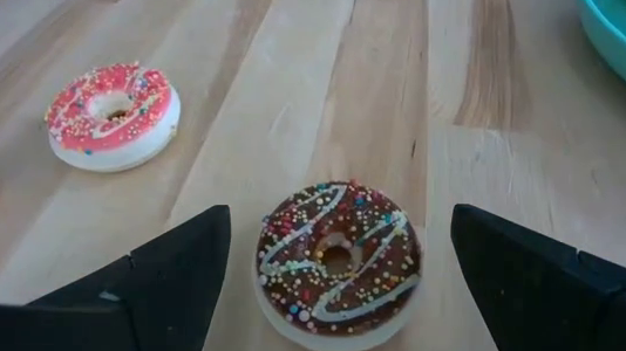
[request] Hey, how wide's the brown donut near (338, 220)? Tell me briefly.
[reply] Maybe 44 mm.
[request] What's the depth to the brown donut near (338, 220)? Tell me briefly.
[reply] Depth: 110 mm.
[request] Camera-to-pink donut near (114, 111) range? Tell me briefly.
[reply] Maybe 154 mm.
